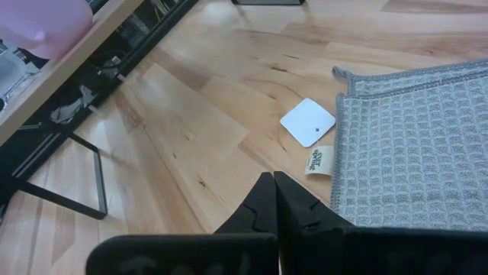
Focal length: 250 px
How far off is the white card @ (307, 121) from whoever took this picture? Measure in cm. 22.3cm.
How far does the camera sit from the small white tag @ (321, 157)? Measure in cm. 18.8cm.
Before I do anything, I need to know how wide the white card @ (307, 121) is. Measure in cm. 3.6cm.
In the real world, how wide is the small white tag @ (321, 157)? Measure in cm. 1.8cm.
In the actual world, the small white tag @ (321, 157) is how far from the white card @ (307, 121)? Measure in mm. 45mm.
